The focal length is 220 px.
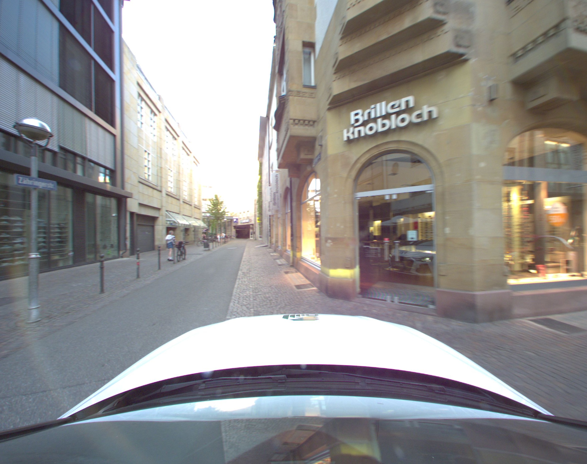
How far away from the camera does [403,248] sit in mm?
9151

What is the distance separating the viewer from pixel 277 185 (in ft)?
42.6

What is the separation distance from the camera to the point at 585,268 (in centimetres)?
497

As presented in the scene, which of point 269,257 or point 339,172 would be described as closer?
point 339,172

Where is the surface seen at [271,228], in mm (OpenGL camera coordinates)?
(-2359, 208, -20179)

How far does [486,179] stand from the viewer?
365cm

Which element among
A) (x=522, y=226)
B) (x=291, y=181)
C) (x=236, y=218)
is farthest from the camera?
(x=236, y=218)

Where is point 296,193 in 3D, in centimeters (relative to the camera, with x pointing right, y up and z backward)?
(-3, 143, -857)

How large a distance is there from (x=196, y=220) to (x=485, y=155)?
115 feet

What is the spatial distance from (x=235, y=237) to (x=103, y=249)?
1667 inches

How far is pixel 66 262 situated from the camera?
10.3m

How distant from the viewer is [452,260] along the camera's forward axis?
3.72 m

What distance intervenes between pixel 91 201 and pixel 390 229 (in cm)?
2066

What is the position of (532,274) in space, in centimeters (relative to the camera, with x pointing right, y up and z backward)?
(476, -88, -445)

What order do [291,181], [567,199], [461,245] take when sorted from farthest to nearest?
[291,181] > [567,199] > [461,245]

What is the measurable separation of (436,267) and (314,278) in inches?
120

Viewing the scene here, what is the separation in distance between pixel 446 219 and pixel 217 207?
130 ft

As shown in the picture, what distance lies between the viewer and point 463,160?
365cm

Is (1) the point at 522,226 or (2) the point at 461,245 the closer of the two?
(2) the point at 461,245

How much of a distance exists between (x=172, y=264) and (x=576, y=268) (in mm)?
14721

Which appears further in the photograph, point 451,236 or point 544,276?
point 544,276

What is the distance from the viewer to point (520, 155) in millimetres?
5990

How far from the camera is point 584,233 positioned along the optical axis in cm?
498
